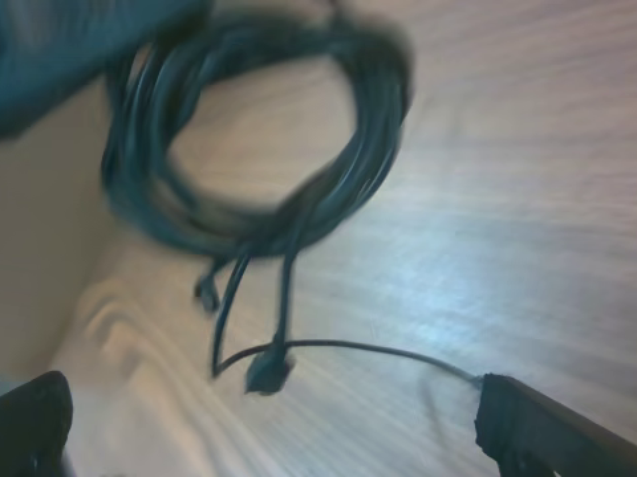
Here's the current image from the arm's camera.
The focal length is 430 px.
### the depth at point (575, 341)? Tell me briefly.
Depth: 226 mm.

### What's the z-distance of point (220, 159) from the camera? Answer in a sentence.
It's about 578 mm away.

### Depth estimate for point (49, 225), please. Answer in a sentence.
It's 709 mm away.

